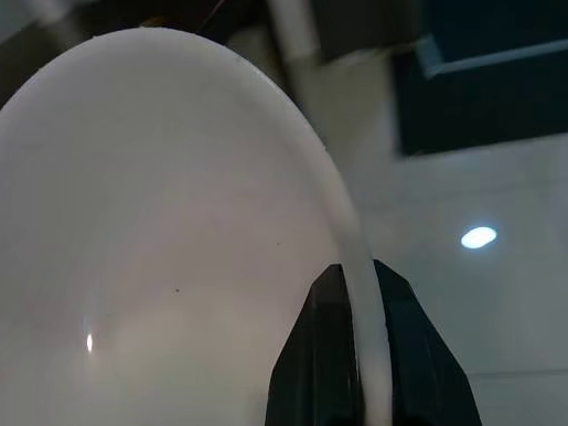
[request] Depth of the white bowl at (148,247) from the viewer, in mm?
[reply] I'd say 136 mm.
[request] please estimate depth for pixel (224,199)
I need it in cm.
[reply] Looks like 11.6 cm.
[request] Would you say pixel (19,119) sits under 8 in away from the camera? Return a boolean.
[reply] true
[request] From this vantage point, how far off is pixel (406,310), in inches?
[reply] Roughly 3.1 in from the viewpoint.
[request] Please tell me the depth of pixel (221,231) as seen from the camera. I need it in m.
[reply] Depth: 0.121 m.
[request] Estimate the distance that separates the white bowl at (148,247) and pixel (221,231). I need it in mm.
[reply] My estimate is 29 mm.
